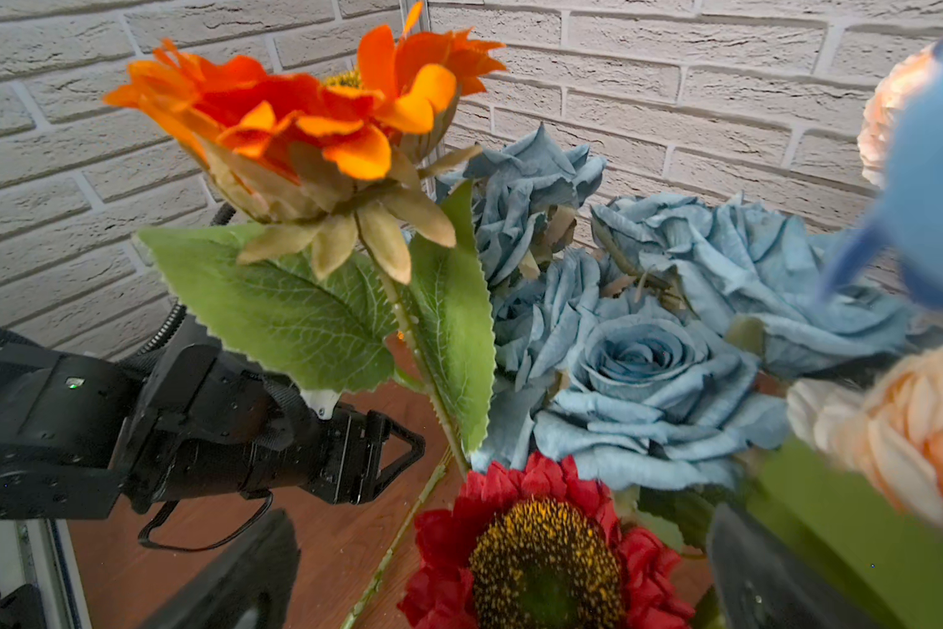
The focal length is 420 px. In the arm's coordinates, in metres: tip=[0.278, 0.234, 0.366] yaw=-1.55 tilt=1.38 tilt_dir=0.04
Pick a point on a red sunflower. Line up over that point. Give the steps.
Red sunflower: at (543, 578)
Going straight down, the gripper lands at: (507, 621)
Gap right in the image ≈ 0.012 m
Gap up in the image ≈ 0.010 m
Image right, in the arm's axes = (cos(yaw), sin(yaw)) = (cos(-1.55), sin(-1.55)) = (0.021, -1.000)
Image up, in the arm's axes = (-sin(yaw), cos(yaw)) = (1.000, 0.021)
Move = gap right × image right + gap up × image up = 0.012 × (0.021, -1.000) + 0.010 × (1.000, 0.021) = (0.010, -0.012) m
New position = tip + move = (0.278, 0.234) + (0.010, -0.012) = (0.288, 0.222) m
Distance to move = √(0.010² + (-0.012)²) = 0.016 m
Lined up already (within 0.02 m)? 0.016 < 0.02, so yes
